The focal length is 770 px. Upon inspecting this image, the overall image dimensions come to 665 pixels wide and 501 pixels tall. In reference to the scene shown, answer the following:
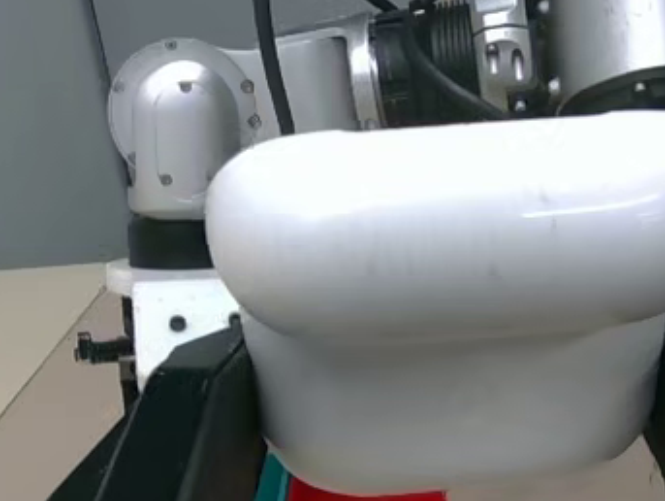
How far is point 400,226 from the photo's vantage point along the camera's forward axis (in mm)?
72

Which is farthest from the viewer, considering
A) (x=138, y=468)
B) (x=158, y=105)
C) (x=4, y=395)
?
(x=4, y=395)

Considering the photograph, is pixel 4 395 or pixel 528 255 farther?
pixel 4 395

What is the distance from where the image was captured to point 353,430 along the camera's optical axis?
8.9 centimetres

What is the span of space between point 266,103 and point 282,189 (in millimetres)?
235

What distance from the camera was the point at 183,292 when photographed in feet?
0.840

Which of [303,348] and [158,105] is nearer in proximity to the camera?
[303,348]

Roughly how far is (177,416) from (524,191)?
1.58 inches

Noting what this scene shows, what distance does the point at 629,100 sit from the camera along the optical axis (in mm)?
272

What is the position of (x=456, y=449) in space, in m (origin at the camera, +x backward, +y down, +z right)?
(-0.090, 0.024, 0.015)

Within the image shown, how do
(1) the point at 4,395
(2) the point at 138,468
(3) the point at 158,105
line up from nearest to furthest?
(2) the point at 138,468, (3) the point at 158,105, (1) the point at 4,395

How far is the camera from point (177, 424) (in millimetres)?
73

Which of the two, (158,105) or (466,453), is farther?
(158,105)

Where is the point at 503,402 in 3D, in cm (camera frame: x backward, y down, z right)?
(-8.6, 1.8, 2.0)

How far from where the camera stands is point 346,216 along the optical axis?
0.237ft

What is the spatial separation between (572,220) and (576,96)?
9.02 inches

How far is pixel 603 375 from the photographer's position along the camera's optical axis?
84 millimetres

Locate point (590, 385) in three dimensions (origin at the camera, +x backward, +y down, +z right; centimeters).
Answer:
(-8.4, 1.5, 2.9)

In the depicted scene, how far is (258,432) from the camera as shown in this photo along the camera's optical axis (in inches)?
3.86

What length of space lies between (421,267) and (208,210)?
2.5 cm

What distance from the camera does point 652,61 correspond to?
0.265 m

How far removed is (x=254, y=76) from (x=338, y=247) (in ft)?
0.796
